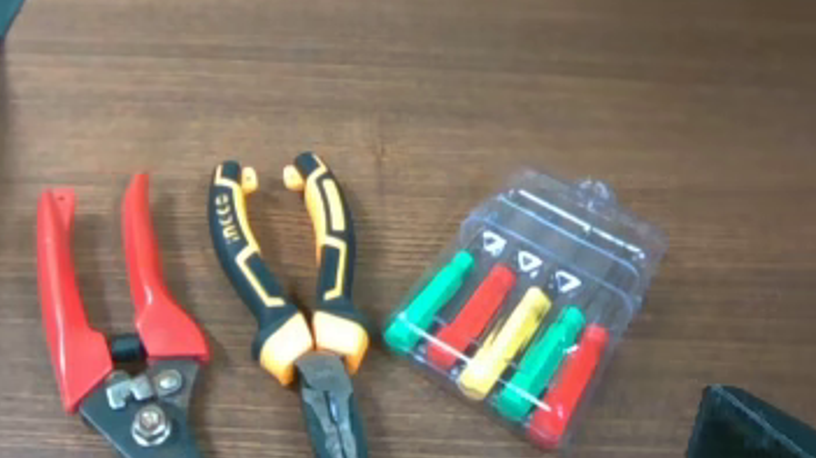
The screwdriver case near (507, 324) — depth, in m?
0.278 m
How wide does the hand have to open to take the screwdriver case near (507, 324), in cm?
7.2 cm
